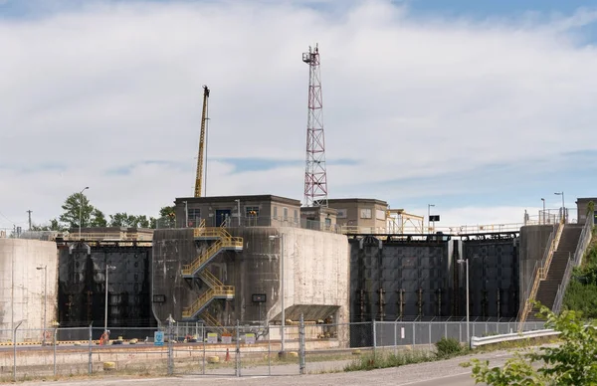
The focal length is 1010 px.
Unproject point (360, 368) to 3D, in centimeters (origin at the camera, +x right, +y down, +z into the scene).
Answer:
(261, 736, 4212)

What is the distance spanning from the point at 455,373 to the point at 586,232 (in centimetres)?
4476

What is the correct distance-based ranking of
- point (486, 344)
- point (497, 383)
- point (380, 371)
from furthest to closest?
point (486, 344) → point (380, 371) → point (497, 383)

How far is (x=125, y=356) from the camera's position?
57531mm

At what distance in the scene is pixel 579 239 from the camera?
78812mm

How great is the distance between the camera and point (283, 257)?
79250mm

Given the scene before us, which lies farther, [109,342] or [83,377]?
[109,342]

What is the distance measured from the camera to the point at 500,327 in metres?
64.3

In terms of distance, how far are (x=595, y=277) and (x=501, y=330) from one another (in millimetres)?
12100

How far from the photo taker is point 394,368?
137ft

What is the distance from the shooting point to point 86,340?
7525 centimetres

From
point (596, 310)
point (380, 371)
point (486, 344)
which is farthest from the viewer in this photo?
point (596, 310)

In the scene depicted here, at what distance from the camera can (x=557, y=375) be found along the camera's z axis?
547 inches

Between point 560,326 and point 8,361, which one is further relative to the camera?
point 8,361

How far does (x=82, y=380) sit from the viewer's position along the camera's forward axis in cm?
3956

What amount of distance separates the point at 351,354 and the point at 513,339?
12.0 meters

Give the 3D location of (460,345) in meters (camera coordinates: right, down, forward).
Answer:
(7.88, 7.44, 49.00)

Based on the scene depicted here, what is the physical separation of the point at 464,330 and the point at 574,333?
52091 mm

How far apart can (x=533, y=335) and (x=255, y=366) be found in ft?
43.8

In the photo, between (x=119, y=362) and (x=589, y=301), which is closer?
(x=119, y=362)

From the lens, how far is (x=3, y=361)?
5175 cm

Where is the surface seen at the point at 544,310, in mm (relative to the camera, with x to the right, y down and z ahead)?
(3544, 1697, 14469)

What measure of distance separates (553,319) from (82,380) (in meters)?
28.8
